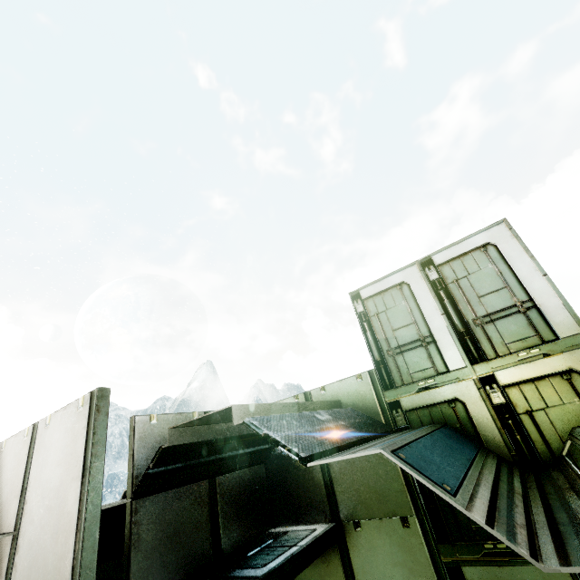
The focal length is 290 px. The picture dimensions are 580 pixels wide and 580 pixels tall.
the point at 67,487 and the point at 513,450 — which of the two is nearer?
the point at 67,487

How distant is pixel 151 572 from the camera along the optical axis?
465cm

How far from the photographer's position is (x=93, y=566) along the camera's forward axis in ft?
9.35

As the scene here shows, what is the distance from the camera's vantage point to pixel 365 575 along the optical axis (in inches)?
219

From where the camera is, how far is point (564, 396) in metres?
4.68

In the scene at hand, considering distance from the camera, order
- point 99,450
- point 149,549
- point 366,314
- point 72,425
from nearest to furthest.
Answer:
point 99,450 → point 72,425 → point 149,549 → point 366,314

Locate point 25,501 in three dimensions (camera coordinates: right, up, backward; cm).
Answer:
(-351, -281, -385)

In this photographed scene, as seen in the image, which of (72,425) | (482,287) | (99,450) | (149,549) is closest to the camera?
(99,450)

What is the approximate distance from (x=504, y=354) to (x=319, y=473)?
4599 mm

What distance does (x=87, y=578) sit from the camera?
278 centimetres

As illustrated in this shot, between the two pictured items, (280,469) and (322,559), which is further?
(280,469)

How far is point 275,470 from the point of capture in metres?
7.25

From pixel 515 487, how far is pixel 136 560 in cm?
559

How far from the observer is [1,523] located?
412 cm

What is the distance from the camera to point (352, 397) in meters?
6.63

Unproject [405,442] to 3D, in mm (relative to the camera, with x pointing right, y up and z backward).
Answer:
(1348, -1781, -3383)

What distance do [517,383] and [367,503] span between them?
12.1 ft

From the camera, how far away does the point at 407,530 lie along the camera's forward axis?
5.37m

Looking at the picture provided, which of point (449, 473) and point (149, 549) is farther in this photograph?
point (149, 549)

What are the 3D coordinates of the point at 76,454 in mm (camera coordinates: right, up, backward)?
(-2511, -1935, -3412)

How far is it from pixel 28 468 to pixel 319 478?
5.31 m

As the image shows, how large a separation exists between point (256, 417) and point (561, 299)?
18.0 ft

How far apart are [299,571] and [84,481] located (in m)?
3.95
